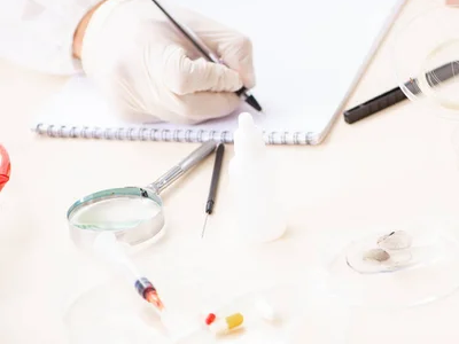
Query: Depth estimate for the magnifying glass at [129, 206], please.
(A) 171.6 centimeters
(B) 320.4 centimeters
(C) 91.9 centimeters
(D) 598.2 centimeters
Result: C
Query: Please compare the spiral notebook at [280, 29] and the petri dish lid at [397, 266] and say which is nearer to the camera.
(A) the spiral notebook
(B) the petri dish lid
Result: B
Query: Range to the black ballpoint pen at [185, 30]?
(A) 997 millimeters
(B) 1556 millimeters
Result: A
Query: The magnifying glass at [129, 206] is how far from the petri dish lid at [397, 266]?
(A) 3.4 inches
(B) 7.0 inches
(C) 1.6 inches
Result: B
